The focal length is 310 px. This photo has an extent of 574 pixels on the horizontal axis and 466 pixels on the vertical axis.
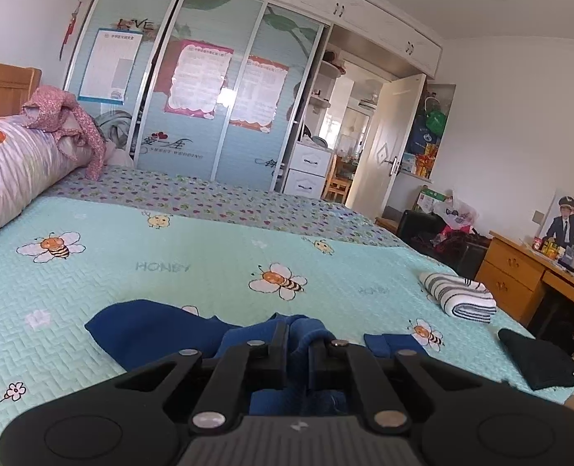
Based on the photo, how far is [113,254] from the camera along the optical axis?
64.3 cm

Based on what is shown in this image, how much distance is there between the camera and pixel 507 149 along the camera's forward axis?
194.9 cm

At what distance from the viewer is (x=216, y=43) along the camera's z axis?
209.5cm

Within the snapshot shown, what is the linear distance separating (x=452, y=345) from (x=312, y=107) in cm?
264.0

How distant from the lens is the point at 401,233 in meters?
2.100

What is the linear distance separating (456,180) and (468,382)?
2.811 metres

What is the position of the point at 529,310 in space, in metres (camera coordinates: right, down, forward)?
(1.337, 0.403, 1.271)

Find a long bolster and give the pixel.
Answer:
[10,173]

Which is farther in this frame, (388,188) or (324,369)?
(388,188)

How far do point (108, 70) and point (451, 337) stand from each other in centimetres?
268.2

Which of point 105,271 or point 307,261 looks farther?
point 307,261

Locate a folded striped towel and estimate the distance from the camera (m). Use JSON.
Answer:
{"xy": [457, 298], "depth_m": 0.791}

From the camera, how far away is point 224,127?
238.7cm

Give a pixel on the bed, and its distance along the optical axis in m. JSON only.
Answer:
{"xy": [204, 264], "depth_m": 0.725}

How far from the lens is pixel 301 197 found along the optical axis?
187.1 centimetres

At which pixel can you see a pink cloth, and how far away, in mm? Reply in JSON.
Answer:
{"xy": [68, 119], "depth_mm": 909}

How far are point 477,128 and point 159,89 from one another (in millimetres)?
2669

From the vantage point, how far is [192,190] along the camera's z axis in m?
1.380

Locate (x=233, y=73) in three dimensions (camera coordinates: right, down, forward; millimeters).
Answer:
(-438, -1299, 2238)

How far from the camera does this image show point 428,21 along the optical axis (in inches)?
92.07

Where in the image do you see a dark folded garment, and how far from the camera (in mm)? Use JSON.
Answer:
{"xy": [536, 364], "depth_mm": 544}

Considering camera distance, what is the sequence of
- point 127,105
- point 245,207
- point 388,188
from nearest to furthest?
point 245,207 → point 127,105 → point 388,188
